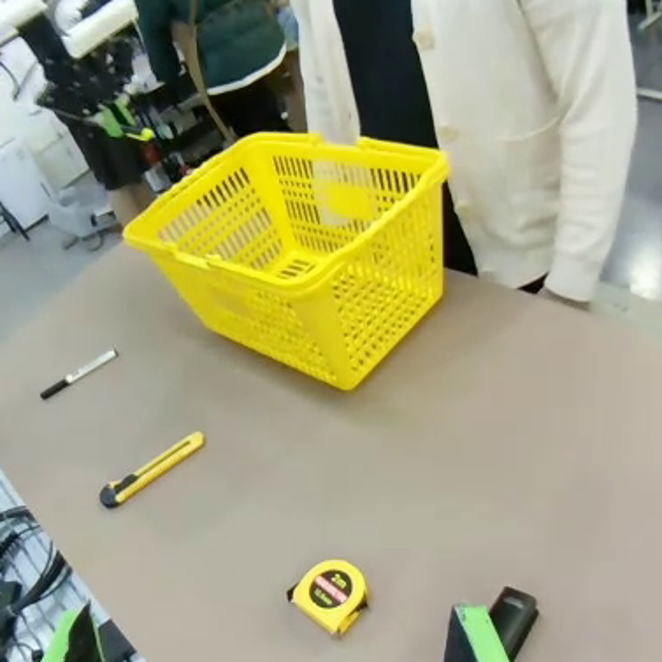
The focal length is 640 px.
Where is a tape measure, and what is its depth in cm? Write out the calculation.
Position in the image: (329, 596)
Opposite edges: (312, 617), (353, 566)
Size in pixels = √((353 − 312)² + (617 − 566)²) = 65 px
Actual size ≈ 5.7 cm
Depth = focal length × actual size / size in pixels = 640 × 5.7 / 65 = 56.1 cm
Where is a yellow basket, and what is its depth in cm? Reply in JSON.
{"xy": [297, 241], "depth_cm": 91.4}
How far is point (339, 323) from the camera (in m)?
0.621
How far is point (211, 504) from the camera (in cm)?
68.0
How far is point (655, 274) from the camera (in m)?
1.819
